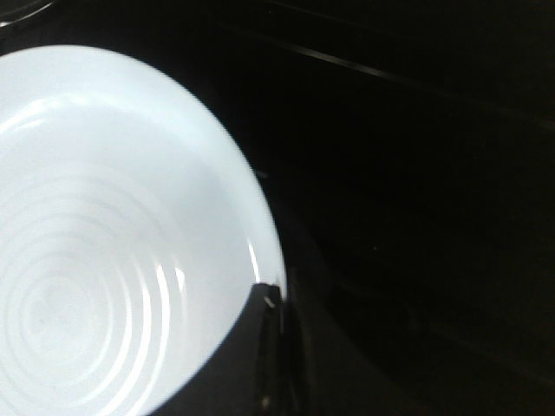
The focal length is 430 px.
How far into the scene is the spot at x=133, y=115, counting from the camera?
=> About 0.156 metres from the camera.
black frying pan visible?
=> no
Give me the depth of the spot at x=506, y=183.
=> Roughly 0.179 metres from the viewpoint.
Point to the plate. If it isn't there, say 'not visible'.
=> x=104, y=260
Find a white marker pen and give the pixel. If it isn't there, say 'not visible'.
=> not visible
